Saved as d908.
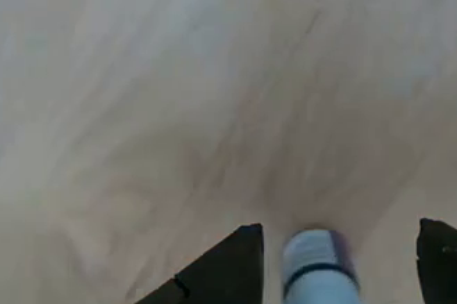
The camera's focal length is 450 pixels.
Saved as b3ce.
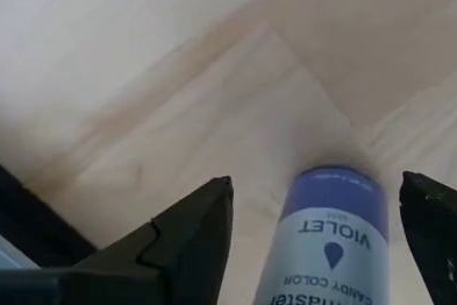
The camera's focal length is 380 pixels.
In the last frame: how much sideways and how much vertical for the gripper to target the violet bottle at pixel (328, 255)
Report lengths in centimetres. 0.3 right, then 1.1 down
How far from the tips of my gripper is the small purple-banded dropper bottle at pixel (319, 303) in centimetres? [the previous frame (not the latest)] 2.3
